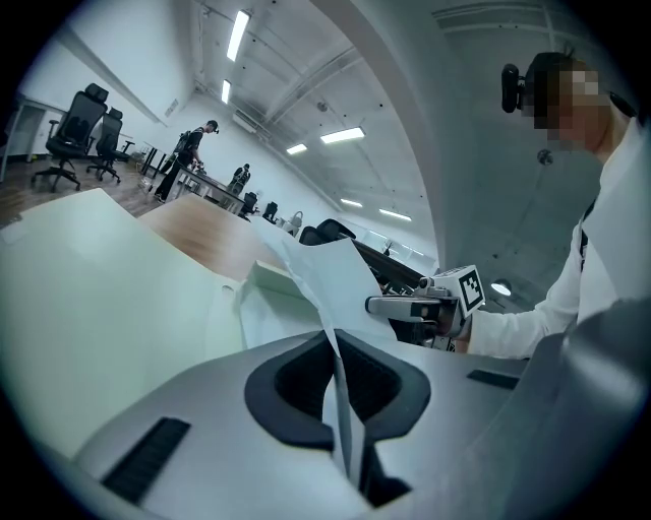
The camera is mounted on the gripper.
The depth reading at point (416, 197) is 429 cm.
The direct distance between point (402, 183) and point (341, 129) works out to 233 cm.
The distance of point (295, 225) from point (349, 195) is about 627 cm.
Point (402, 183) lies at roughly 410 cm from the camera.
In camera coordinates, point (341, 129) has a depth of 337 cm.
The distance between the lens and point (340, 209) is 679 cm.
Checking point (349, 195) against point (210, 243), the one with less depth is point (210, 243).
